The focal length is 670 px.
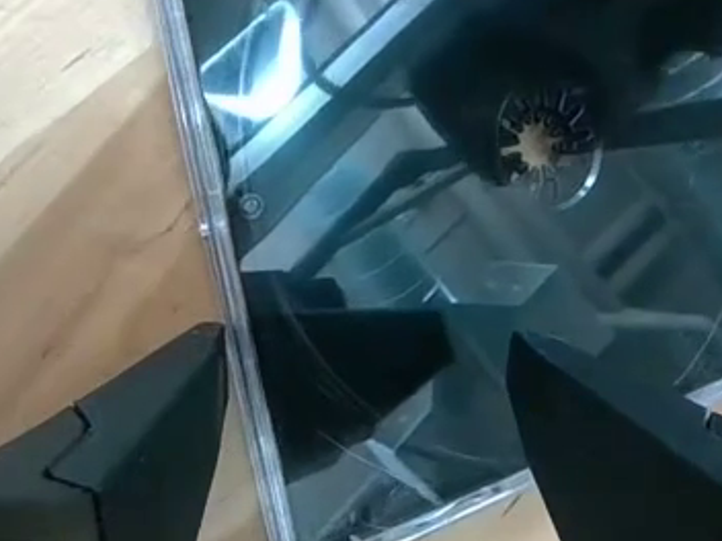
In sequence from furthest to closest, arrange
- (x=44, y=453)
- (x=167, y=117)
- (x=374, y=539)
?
(x=374, y=539) > (x=167, y=117) > (x=44, y=453)

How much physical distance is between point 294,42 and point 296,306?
48 millimetres

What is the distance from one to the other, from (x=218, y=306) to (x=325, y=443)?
34 millimetres

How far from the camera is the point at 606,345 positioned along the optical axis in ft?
0.50

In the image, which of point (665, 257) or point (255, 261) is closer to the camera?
point (255, 261)

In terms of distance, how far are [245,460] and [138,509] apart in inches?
2.11

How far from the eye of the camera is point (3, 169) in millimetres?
96

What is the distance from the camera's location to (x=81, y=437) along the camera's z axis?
66 mm

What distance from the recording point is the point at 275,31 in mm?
115

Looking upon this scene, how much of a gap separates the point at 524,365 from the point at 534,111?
6.2cm

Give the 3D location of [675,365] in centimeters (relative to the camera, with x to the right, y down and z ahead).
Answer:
(7.4, 2.3, 16.2)

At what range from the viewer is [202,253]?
113 millimetres

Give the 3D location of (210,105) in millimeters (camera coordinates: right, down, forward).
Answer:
(-26, -28, 111)

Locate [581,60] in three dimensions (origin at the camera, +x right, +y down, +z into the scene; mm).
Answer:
(48, -46, 145)

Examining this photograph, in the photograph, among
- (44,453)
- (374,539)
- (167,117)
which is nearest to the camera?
(44,453)

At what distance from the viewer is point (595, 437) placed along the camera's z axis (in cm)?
8.3

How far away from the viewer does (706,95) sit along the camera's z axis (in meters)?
0.16

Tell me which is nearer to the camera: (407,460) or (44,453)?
(44,453)

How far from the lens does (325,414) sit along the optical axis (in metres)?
0.12

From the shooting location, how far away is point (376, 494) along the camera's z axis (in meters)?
0.13

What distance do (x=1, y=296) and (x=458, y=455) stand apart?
3.62 inches

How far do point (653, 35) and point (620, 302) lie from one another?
61 millimetres

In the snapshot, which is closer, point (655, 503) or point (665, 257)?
point (655, 503)
